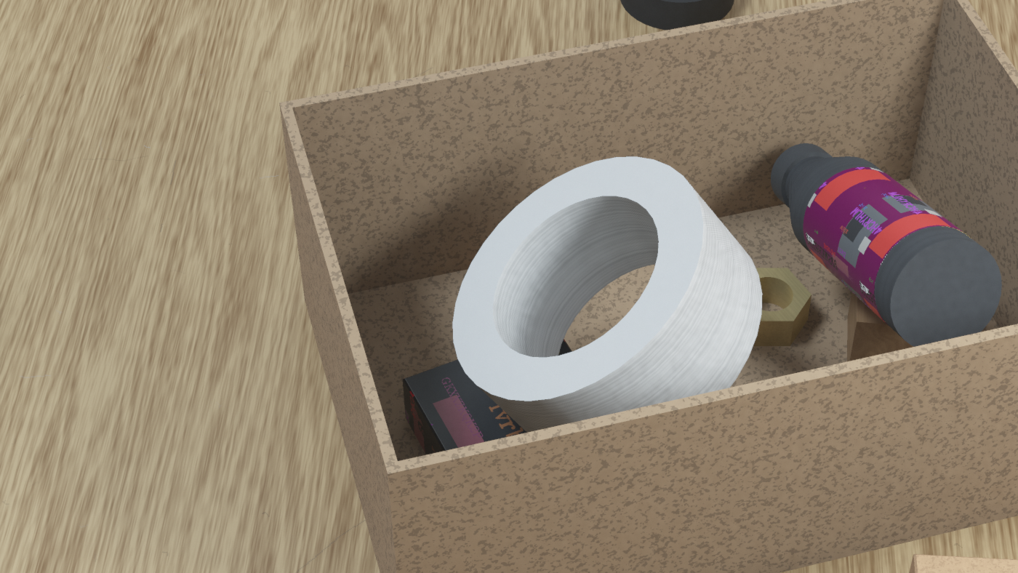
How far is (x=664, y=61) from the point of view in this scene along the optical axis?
2.757ft

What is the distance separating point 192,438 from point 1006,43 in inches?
18.54

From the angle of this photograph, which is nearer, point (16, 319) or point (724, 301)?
point (724, 301)

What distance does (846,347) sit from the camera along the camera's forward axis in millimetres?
865

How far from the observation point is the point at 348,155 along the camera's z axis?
830mm

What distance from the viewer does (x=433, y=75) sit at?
2.676 ft

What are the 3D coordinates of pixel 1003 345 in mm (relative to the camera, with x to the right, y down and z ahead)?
(181, 22, 716)

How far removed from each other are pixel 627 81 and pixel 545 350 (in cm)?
12.6

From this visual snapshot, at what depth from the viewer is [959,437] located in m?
0.752

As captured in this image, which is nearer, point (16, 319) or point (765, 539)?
point (765, 539)

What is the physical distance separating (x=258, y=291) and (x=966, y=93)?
12.99 inches

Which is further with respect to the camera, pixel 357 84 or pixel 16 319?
pixel 357 84

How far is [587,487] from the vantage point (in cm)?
71.0

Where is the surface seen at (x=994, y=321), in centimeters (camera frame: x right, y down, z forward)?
(21.8, 1.5, 87.5)

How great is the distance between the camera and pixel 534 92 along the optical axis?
833 millimetres

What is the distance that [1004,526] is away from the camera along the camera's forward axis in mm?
802

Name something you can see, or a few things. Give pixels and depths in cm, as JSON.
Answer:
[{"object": "bottle", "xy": [888, 246], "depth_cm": 76.2}]

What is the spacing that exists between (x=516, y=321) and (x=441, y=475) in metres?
0.124
